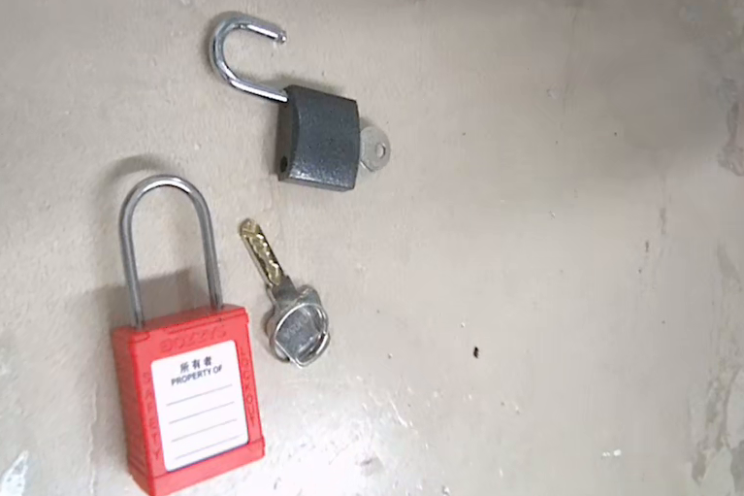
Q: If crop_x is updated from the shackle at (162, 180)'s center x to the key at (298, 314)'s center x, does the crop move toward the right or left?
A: right
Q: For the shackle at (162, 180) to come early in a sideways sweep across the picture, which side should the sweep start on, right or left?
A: left
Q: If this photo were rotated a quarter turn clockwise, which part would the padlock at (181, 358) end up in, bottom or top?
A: top
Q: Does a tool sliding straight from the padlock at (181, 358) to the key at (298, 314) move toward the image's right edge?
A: yes
